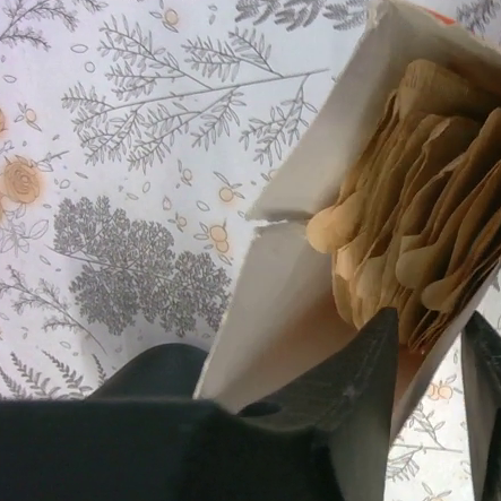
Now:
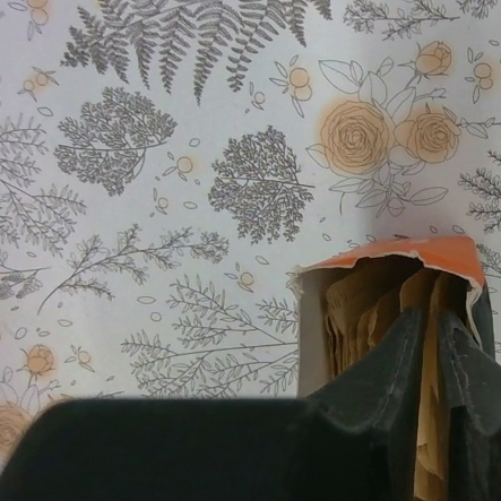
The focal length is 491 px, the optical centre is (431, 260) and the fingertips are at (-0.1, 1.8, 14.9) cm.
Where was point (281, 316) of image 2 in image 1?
[206, 58]
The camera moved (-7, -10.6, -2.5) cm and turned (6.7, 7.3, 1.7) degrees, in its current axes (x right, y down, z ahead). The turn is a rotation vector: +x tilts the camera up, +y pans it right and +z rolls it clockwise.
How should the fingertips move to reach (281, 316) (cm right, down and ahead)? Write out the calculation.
In image 1: (206, 58)
Lens distortion: small
Without the rotation = (206, 58) rotated by (-6.7, -7.3, -1.7) degrees = (131, 119)
Shift in y = 119 - 316 = -197 px
Pixels from centre = 119 - 260 = -141 px
Depth = (focal length × move down - pixels from centre × move ahead) / shift = (491 × (-10.6) - (-141) × (-2.5)) / (-197) = (-5204.6 - 352.5) / (-197) = -5557.1 / (-197) = 28.2 cm
Right of the camera = (x - centre x) × depth / focal length = (281 - 431) × 28.2 / 491 = -8.6 cm
Down from the camera = (y - centre y) × depth / focal length = (316 - 260) × 28.2 / 491 = 3.2 cm
Offset = (right, down, depth) - fingertips = (-8.6, 3.2, 28.2) - (-0.1, 1.8, 14.9) = (-8.5, 1.4, 13.3) cm
Between the fingers? no
